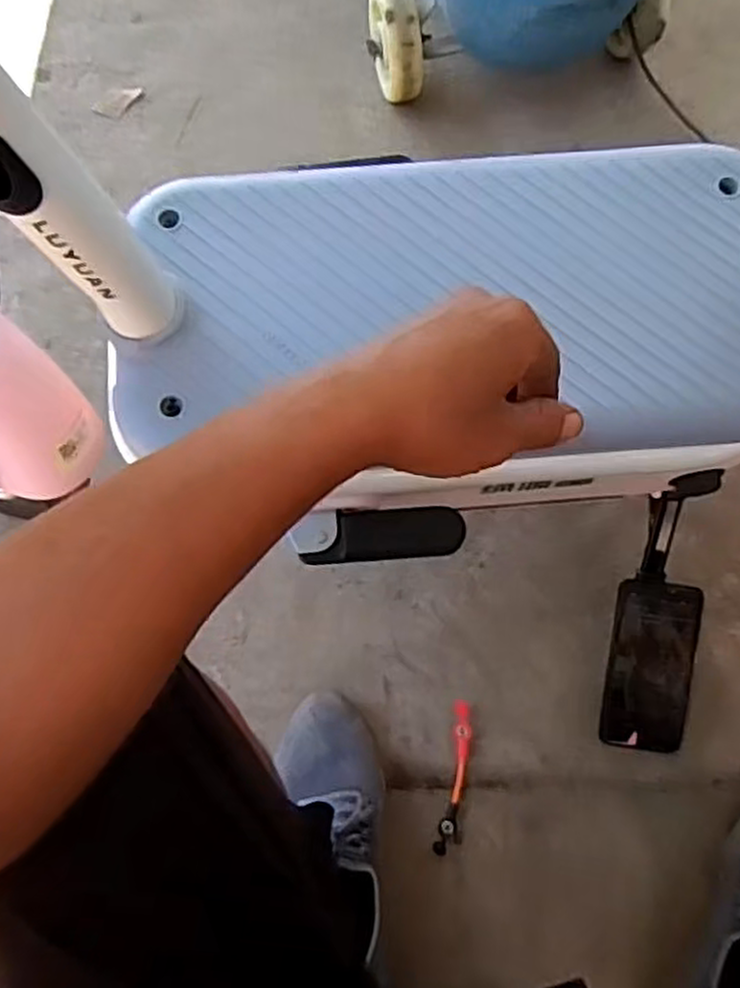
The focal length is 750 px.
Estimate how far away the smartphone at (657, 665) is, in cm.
74.9
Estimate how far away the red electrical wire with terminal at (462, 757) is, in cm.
75.0
